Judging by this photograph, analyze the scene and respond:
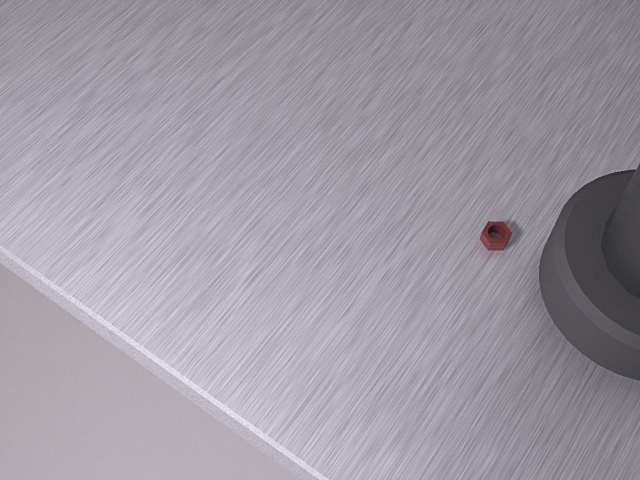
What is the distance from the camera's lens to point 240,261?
1.272 feet

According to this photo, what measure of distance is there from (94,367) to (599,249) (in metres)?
0.913

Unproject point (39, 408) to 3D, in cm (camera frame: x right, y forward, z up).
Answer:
(-38.6, 109.8, -23.2)

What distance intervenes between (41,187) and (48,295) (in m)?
0.056

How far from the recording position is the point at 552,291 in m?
0.358

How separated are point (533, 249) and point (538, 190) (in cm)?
3.6

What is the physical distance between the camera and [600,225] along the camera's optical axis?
1.165ft

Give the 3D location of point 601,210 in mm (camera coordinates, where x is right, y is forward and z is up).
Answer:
(127, 359, 13)

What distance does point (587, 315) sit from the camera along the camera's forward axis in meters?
0.336

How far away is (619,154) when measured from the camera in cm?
42.0

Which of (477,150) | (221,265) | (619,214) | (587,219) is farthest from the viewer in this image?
(477,150)

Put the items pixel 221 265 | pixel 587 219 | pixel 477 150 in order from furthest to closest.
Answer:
1. pixel 477 150
2. pixel 221 265
3. pixel 587 219

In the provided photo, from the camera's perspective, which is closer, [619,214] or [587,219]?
[619,214]

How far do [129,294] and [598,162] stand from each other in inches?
9.78

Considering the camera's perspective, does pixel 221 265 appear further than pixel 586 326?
Yes

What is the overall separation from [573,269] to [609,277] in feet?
0.050

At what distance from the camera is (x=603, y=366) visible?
35.3 cm

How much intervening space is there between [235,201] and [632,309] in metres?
0.194

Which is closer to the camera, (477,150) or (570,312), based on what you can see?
(570,312)

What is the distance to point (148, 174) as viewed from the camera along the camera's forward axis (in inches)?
16.33

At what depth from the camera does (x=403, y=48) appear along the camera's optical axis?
460 millimetres

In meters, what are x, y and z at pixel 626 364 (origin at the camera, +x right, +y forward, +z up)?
(0.131, 0.342, -0.053)

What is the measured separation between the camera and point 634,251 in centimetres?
32.1
